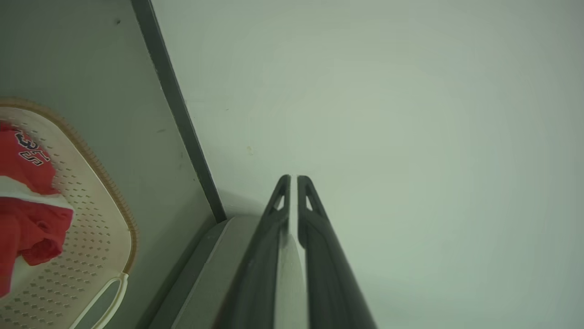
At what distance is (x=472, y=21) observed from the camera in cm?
40.7

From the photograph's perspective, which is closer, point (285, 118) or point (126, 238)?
point (126, 238)

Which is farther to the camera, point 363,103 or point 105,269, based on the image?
point 363,103

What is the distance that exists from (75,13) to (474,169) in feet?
3.154

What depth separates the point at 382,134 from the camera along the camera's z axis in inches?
22.50

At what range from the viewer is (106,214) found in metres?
0.351

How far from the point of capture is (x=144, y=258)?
1.831 feet

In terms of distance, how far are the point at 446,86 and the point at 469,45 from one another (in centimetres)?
8.5

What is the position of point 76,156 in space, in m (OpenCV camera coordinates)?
(-0.292, -0.027, 0.281)

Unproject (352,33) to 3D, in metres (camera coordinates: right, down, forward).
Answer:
(0.124, -0.301, 0.459)

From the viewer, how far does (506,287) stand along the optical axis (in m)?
0.788

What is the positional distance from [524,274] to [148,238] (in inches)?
48.11

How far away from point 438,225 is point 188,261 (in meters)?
0.817

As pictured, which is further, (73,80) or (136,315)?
(136,315)

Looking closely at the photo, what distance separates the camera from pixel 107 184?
32.0 cm

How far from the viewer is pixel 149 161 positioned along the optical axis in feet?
1.882

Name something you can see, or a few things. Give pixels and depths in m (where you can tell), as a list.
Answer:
- clothing [23, 228]
- basket [91, 219]: 0.353 m

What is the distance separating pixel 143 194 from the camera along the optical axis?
0.554 metres
